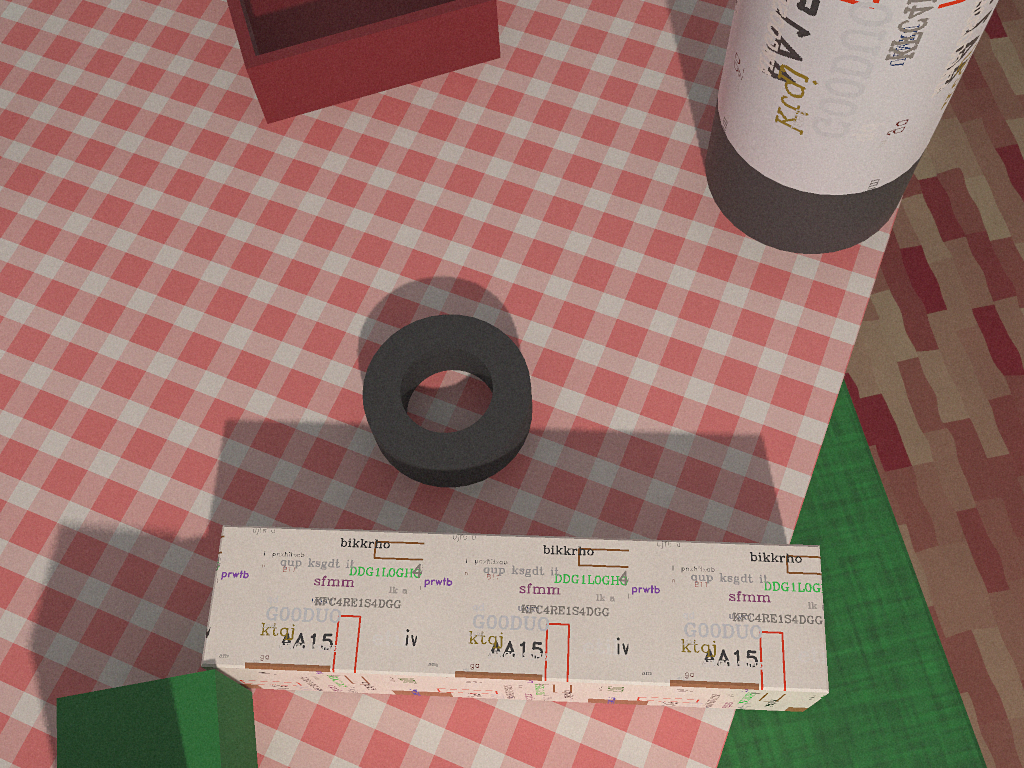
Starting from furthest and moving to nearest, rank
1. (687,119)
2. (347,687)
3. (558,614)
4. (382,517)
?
(687,119) > (382,517) > (347,687) > (558,614)

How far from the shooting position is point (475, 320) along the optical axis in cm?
39.8

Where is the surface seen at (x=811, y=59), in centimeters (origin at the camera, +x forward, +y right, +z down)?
(33.4, 8.9, -9.6)

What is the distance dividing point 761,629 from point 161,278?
0.26 metres

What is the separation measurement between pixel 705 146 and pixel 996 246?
1098 millimetres

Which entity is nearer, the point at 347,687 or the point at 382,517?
the point at 347,687

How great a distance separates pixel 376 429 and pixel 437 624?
78 millimetres

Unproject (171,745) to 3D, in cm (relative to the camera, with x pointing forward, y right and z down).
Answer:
(32.0, -9.7, 10.2)

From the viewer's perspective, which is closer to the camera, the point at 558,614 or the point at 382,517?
the point at 558,614

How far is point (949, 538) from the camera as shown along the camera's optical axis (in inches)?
49.59

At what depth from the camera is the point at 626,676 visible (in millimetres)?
325

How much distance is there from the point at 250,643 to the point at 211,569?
2.30 inches

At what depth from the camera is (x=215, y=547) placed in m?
0.39

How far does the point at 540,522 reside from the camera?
0.39 m

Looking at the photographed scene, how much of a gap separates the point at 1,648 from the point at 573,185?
10.38 inches

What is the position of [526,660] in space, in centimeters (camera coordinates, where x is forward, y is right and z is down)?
(32.8, 0.4, 8.0)

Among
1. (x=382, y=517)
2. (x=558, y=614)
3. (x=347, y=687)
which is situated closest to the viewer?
(x=558, y=614)

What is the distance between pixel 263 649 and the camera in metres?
0.33

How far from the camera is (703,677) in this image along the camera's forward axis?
324 mm

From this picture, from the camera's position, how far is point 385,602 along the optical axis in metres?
0.34

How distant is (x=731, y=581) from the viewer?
1.100ft

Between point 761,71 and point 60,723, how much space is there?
287 millimetres

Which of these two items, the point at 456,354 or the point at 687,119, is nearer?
the point at 456,354
